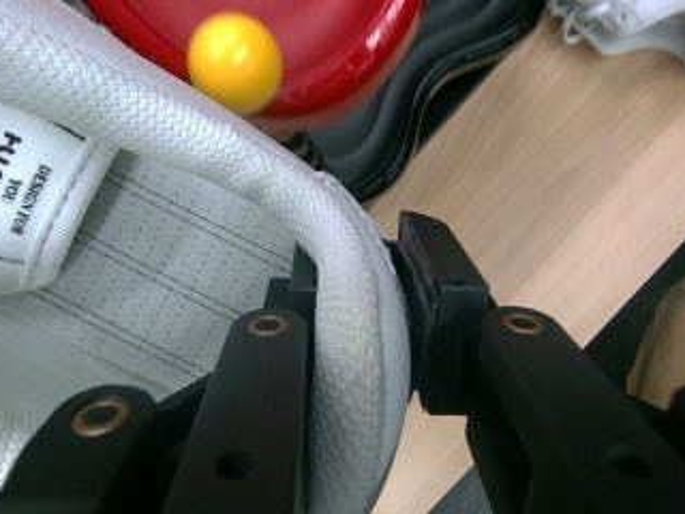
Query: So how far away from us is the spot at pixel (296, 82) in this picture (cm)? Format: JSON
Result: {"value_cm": 17.2}
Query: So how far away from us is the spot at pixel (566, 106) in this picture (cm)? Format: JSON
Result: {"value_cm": 46.6}
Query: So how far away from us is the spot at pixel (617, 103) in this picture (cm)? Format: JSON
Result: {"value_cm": 46.0}
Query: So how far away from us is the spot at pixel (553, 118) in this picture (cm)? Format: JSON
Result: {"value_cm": 46.7}
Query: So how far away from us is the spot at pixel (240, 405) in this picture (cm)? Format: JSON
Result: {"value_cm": 6.0}
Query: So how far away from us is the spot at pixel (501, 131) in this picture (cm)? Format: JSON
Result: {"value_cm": 47.3}
